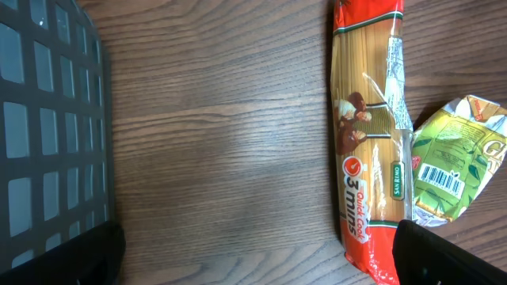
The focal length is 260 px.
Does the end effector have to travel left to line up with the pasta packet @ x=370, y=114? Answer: no
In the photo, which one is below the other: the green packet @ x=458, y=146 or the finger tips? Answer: The finger tips appear below the green packet @ x=458, y=146 in the photo.
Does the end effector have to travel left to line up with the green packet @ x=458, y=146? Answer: no
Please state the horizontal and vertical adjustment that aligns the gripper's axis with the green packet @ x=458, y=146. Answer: The gripper should go 18.7 centimetres to the right and 3.3 centimetres down.
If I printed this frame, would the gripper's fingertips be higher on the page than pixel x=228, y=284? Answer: Yes.
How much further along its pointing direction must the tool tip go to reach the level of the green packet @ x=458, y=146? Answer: 13.7 centimetres along the approach axis.
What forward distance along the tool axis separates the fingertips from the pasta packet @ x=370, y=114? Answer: That'd be 14.2 centimetres.
